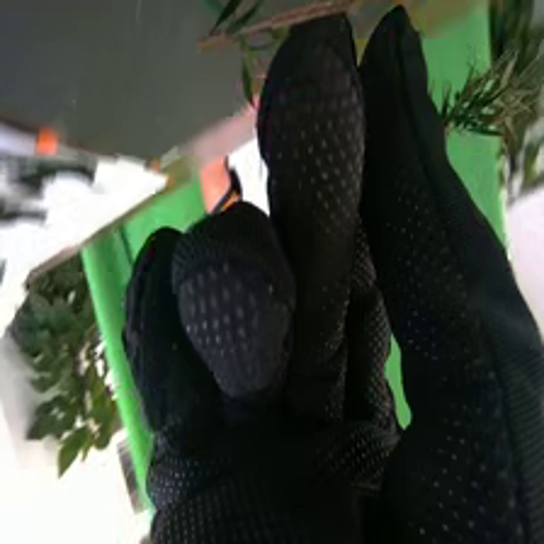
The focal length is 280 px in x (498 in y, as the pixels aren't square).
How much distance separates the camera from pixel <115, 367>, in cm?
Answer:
131.4 cm
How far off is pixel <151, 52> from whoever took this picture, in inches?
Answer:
5.8 in
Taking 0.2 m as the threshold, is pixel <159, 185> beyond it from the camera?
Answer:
yes
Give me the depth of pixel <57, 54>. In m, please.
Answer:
0.121 m
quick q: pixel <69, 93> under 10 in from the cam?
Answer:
yes
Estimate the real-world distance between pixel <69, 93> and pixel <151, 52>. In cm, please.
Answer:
4.5 cm
